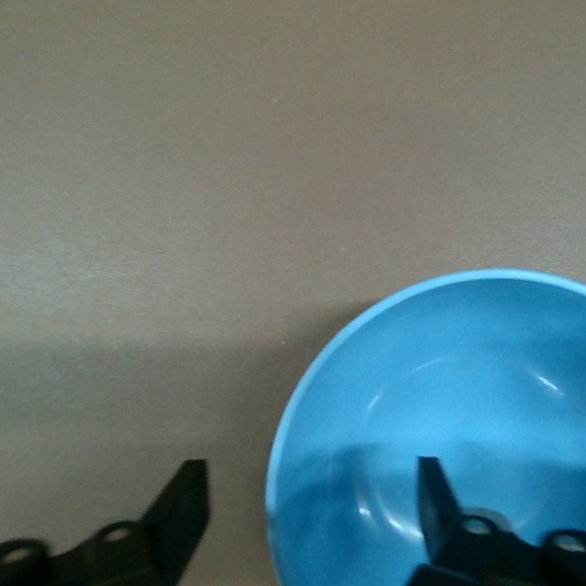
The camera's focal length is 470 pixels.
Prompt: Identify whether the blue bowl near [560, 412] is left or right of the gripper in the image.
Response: Right

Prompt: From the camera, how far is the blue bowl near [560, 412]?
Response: Approx. 0.174 metres

